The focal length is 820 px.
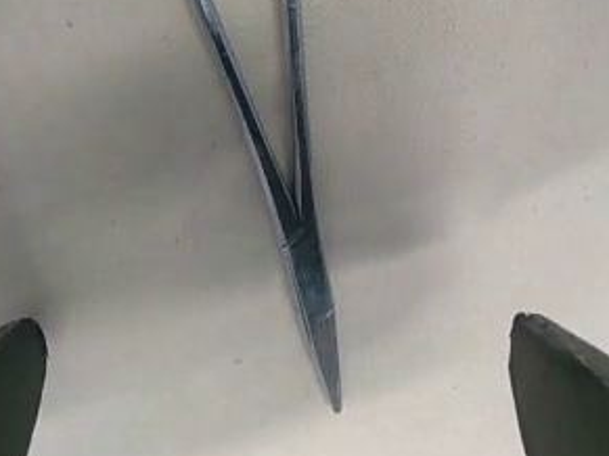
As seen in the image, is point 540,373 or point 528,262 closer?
point 540,373

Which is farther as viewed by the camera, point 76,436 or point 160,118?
point 76,436

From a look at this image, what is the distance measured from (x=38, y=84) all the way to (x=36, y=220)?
2.6cm

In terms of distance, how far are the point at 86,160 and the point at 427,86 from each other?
61 millimetres

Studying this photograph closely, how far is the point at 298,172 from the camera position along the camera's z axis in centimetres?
14.8

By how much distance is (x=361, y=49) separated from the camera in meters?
0.14

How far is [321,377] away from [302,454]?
0.03 meters

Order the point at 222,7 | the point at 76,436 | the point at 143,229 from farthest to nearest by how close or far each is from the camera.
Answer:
the point at 76,436, the point at 143,229, the point at 222,7

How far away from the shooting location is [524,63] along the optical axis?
0.487 feet

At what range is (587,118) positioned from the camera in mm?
161

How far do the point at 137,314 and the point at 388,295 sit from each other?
53mm

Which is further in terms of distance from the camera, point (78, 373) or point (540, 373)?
point (78, 373)

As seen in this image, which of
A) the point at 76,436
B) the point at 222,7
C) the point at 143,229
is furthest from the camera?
the point at 76,436

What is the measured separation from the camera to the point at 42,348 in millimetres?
147

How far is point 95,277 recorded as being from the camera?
0.15m

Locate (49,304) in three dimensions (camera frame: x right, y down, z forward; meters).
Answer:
(-0.047, 0.014, 0.152)

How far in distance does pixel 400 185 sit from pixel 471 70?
2.6cm

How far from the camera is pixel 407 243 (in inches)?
6.60

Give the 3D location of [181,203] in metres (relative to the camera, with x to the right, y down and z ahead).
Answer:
(-0.022, -0.004, 0.146)

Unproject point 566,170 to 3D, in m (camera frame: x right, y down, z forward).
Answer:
(0.054, -0.012, 0.168)

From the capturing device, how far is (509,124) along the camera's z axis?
15.6 cm

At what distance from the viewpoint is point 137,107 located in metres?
0.13

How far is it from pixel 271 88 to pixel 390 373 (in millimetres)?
84
